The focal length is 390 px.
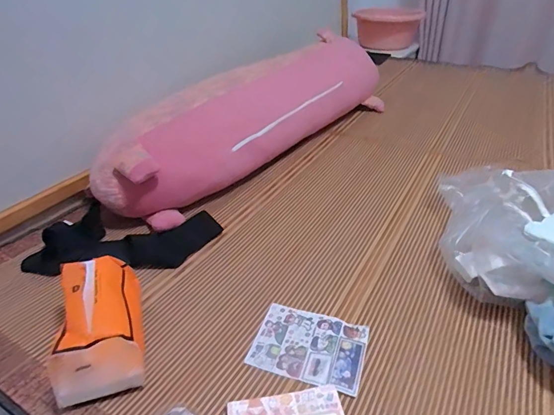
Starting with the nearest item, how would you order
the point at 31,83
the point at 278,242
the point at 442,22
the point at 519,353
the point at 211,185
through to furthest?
the point at 519,353 → the point at 278,242 → the point at 211,185 → the point at 31,83 → the point at 442,22

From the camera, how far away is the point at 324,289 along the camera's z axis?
1.928 ft

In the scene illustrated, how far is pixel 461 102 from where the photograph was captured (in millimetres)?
1224

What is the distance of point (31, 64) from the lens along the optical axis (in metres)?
0.81

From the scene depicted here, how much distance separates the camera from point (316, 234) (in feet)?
2.29

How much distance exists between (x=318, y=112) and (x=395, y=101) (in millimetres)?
379

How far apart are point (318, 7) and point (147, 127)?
1215mm

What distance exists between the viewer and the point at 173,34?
1.24 meters

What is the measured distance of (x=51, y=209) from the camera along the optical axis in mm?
731

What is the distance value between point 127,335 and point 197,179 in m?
0.36

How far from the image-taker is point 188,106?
0.77 metres

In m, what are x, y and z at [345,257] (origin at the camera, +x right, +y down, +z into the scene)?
(0.114, 0.084, 0.644)

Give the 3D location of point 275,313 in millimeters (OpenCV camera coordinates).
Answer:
(-2, 148, 536)

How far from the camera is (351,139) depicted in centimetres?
99.7

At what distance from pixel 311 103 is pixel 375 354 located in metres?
0.63

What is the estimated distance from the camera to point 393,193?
2.612ft

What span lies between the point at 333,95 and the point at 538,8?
4.496 feet

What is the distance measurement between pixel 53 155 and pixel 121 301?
2.842 feet

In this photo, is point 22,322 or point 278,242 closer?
point 22,322

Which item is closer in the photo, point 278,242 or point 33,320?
point 33,320

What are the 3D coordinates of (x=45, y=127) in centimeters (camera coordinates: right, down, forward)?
(-59.5, -20.6, 99.0)

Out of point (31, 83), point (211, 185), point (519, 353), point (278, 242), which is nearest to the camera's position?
point (519, 353)

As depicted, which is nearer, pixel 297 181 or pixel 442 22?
pixel 297 181
